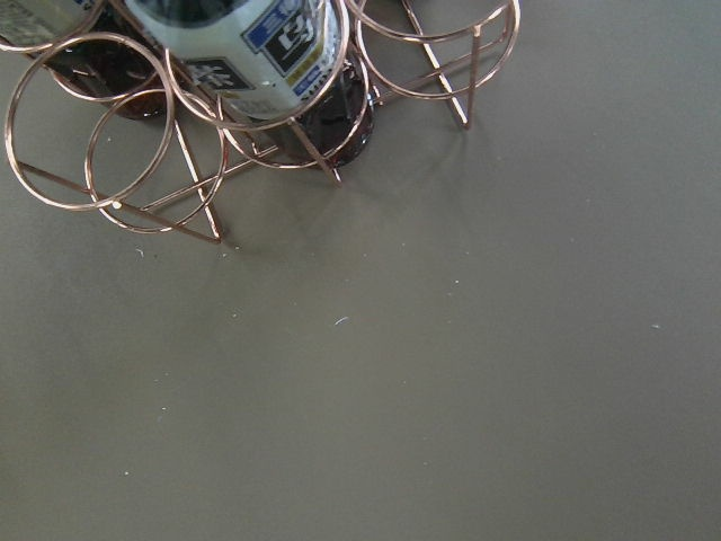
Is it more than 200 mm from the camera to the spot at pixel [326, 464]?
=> Yes.
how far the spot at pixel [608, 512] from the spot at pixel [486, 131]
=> 237 mm.
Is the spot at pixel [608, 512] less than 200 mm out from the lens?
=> No.
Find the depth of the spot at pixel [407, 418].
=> 321 mm.
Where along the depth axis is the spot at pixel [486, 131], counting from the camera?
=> 331 mm.
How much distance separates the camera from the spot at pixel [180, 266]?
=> 355 mm.
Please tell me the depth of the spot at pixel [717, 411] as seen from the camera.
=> 294 mm.
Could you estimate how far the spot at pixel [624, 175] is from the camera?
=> 315 mm.
